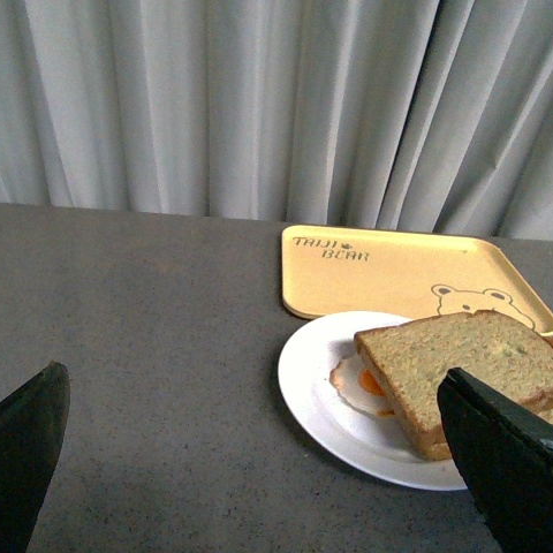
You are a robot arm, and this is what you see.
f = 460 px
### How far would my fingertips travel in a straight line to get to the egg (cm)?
about 35.1 cm

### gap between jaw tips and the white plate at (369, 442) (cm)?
about 31.8 cm

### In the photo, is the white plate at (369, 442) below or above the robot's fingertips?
below

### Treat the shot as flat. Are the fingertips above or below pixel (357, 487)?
above

